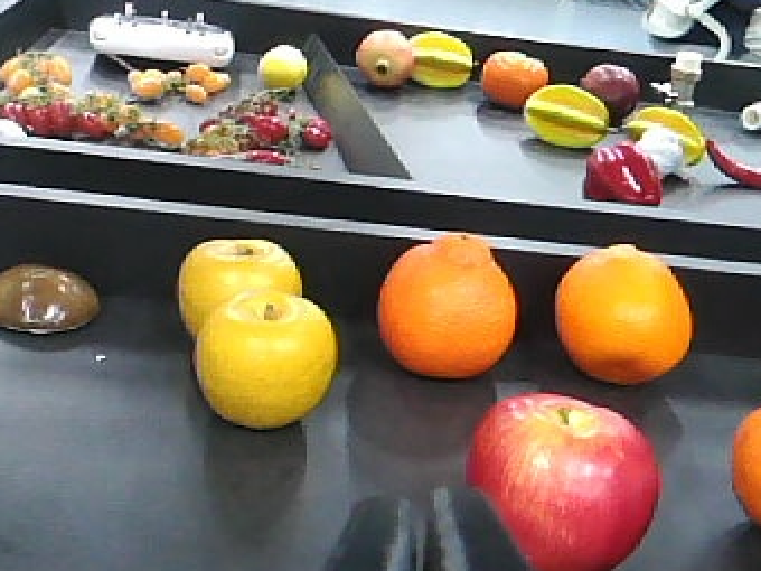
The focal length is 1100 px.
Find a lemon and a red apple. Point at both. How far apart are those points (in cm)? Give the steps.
Lemon: pixel (280, 68), depth ≈ 134.5 cm
Red apple: pixel (569, 473), depth ≈ 52.1 cm
Difference across the image ≈ 44.3 cm
Depth difference = 134.5 - 52.1 = 82.4 cm
Distance = sqrt(difference across the image^2 + depth difference^2) = sqrt(44.3^2 + 82.4^2) = 93.6 cm
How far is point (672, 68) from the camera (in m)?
1.47
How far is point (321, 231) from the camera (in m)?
0.78
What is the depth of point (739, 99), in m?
1.59
